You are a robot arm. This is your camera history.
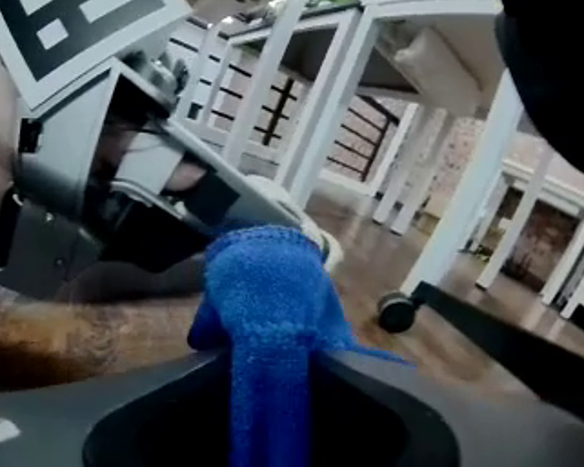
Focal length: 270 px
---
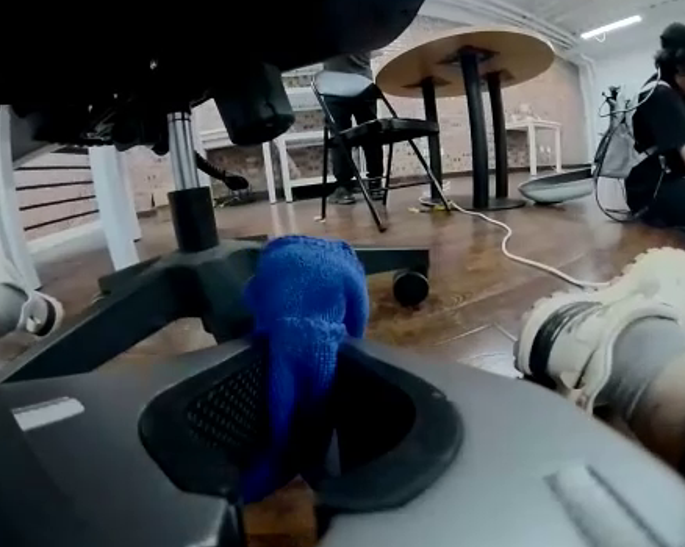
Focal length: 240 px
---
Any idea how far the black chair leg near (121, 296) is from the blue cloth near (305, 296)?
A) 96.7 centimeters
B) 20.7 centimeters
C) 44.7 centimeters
B
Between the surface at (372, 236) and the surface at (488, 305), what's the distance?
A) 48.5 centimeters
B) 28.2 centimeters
A
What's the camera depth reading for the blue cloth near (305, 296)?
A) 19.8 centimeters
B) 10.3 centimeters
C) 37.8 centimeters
B
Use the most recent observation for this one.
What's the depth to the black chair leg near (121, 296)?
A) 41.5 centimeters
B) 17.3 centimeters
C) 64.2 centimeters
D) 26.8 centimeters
B
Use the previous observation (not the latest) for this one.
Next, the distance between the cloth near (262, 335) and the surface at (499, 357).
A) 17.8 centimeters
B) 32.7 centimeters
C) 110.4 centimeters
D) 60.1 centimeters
B
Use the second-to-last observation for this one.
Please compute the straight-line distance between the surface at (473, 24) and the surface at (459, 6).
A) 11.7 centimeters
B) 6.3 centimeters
B
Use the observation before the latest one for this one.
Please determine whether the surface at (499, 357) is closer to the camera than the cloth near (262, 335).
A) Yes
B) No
B
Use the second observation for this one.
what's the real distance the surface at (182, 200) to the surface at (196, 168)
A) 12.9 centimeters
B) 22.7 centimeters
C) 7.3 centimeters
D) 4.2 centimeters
D
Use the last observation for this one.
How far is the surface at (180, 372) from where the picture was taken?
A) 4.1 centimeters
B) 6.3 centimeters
B
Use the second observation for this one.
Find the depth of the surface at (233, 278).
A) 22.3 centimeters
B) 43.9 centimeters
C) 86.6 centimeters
A
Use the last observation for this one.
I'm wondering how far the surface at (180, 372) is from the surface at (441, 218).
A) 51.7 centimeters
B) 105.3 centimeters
B
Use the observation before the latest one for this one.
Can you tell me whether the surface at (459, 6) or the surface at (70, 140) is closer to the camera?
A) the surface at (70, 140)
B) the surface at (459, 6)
A
